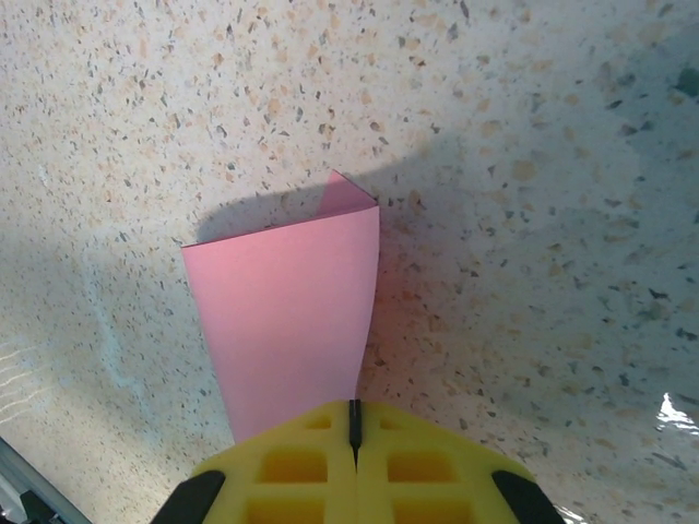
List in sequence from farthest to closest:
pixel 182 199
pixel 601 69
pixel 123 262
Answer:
pixel 123 262
pixel 182 199
pixel 601 69

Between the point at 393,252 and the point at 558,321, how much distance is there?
0.04 meters

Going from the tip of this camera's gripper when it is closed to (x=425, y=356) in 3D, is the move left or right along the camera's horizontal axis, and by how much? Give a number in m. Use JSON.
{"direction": "right", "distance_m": 0.017}

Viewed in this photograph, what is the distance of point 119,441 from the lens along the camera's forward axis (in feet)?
0.85

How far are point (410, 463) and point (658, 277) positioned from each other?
5.4cm

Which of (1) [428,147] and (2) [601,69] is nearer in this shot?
(2) [601,69]

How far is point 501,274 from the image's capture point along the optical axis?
9.1 centimetres

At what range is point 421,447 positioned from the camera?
0.228 ft

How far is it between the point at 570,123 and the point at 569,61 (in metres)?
0.01

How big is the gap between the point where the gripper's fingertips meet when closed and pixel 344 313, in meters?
0.03

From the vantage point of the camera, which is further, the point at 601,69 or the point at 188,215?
the point at 188,215

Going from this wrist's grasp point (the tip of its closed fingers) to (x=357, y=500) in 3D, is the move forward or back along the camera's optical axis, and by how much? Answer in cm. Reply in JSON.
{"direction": "back", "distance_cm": 3.7}

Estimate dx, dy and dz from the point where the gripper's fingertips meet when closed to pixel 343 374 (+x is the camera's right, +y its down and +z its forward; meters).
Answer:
(-0.004, -0.004, 0.029)

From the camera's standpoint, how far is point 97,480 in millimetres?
312

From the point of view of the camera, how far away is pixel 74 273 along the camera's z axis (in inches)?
8.82

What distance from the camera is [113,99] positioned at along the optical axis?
15.6 cm

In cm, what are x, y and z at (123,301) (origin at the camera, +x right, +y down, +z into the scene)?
(-10.7, 1.7, 19.9)

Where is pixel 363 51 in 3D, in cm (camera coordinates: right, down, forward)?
(0.3, -4.7, 9.4)

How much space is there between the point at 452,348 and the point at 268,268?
5.6 centimetres

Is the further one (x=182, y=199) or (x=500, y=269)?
(x=182, y=199)

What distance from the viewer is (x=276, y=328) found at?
12.9 cm

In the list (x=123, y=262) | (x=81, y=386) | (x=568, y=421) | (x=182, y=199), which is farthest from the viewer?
(x=81, y=386)

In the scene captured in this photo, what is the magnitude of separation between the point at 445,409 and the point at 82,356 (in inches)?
9.27

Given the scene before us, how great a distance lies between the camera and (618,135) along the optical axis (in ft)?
0.23

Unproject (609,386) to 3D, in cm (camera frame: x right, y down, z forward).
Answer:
(5.2, 2.4, 8.4)

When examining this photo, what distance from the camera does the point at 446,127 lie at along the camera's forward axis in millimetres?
88

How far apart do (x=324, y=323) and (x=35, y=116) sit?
0.18 m
